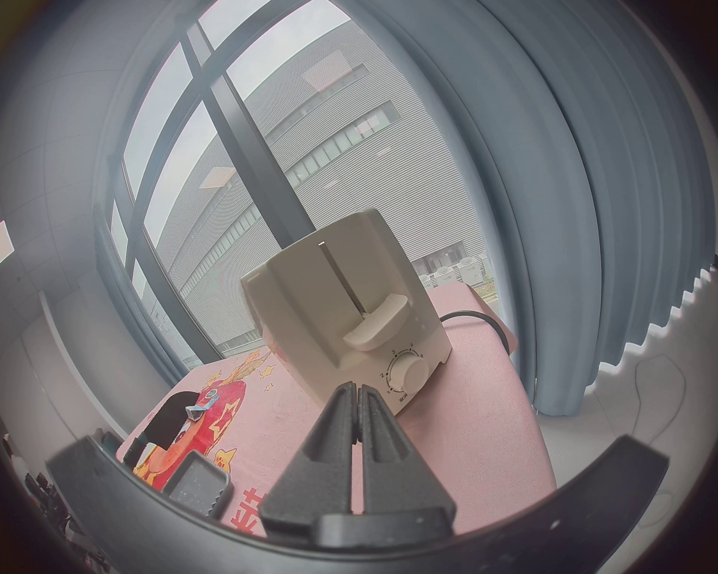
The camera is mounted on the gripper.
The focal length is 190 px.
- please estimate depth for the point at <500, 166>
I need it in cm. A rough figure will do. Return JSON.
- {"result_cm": 30}
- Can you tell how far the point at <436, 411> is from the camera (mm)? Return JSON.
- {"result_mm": 136}
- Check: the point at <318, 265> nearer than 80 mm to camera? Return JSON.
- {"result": false}
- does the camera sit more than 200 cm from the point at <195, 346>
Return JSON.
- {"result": false}
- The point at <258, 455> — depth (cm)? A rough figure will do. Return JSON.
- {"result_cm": 16}
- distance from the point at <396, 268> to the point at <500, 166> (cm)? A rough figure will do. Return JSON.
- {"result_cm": 37}
